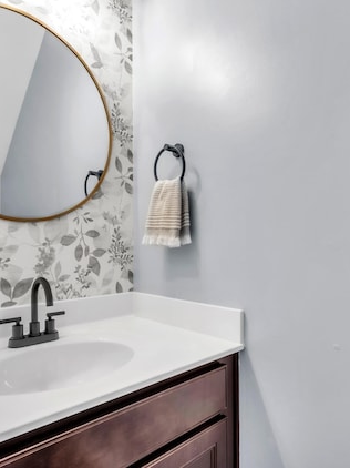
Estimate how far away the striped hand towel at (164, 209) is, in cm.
124.5
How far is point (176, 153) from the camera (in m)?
1.29
